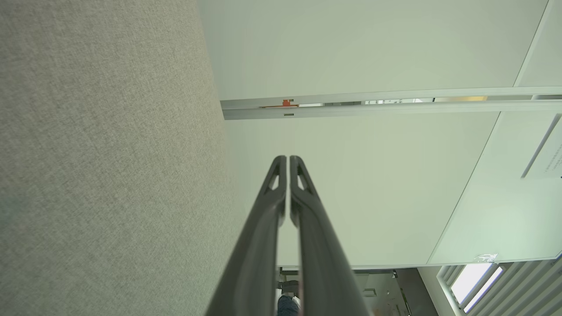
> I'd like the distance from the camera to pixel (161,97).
226 millimeters
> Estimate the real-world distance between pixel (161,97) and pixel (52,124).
111 millimeters
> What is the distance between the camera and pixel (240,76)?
694 millimeters
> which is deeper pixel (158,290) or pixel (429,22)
pixel (429,22)
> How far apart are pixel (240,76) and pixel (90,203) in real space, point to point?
614 millimeters
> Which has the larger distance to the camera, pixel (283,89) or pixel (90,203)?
pixel (283,89)
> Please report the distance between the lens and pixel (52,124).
124 millimeters
